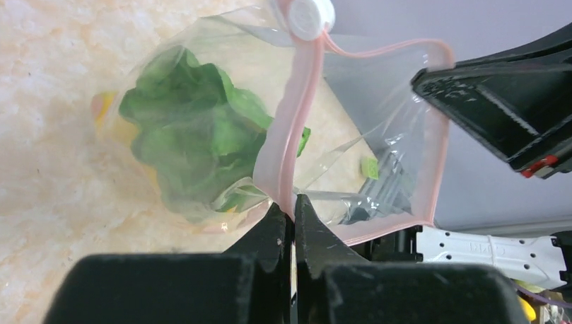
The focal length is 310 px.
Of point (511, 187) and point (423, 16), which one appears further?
point (511, 187)

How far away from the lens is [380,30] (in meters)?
0.634

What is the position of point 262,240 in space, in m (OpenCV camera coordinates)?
(-0.007, 0.022, 0.088)

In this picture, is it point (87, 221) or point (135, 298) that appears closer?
point (135, 298)

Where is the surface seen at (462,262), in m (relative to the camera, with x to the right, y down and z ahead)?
(0.257, 0.146, 0.437)

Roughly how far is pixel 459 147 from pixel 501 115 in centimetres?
56.0

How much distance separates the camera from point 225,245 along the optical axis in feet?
1.469

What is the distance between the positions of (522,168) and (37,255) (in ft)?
1.436

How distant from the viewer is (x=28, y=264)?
0.312m

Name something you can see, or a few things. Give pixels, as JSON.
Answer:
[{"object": "zipper", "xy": [295, 112]}]

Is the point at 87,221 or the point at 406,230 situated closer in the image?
the point at 87,221

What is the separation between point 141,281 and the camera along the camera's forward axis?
0.032m

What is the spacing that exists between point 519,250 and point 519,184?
0.994 ft

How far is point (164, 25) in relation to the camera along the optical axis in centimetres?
47.9

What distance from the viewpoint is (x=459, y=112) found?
19.6cm

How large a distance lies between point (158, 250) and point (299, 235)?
1.158 feet

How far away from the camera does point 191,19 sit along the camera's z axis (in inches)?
20.19

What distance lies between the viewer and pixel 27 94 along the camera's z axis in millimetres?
348
